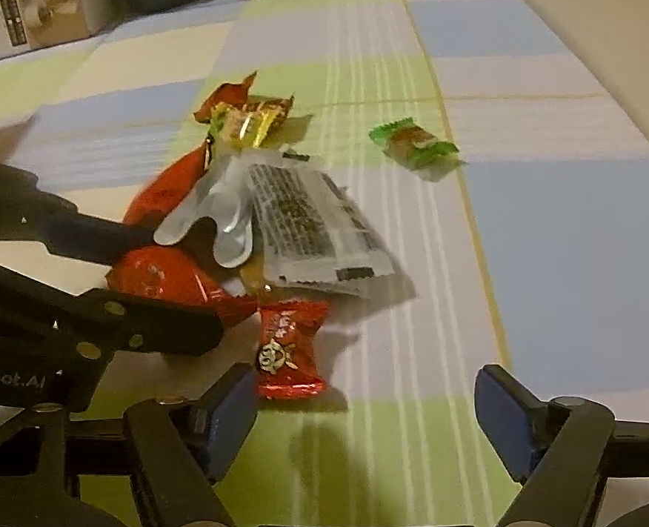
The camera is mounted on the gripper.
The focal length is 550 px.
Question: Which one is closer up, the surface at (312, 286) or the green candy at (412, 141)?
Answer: The surface at (312, 286) is closest.

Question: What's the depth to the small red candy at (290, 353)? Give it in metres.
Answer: I'd estimate 0.194 m.

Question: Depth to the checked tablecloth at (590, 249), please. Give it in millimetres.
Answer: It's about 230 mm away.

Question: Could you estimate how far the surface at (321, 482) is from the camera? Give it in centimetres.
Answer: I'd say 17.1 cm.

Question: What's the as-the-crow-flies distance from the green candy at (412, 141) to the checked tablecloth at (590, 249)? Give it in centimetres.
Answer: That's roughly 11.0 cm.

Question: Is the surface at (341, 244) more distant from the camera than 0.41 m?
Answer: no

